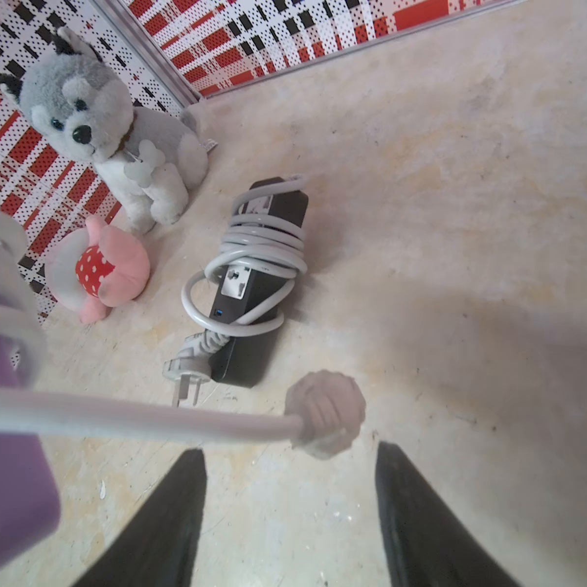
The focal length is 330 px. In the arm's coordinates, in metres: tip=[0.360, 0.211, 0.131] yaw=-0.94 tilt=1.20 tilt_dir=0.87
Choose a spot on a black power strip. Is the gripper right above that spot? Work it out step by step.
Black power strip: pixel (239, 363)
Spot straight below the gripper: (405, 519)
Error right in the image ≈ -0.095 m
Error up in the image ≈ 0.093 m
Image right, in the arm's axes = (cos(yaw), sin(yaw)) = (cos(-0.94), sin(-0.94)) = (0.590, -0.808)
Image up, in the arm's axes = (-sin(yaw), cos(yaw)) = (0.808, 0.590)
Move = error right × image right + error up × image up = -0.095 × (0.590, -0.808) + 0.093 × (0.808, 0.590) = (0.019, 0.132) m
Goal = tip + move = (0.360, 0.211) + (0.019, 0.132) = (0.379, 0.343) m
Length of the move = √(0.019² + 0.132²) = 0.133 m
Lined up (within 0.02 m)? 0.133 ≥ 0.02, so no
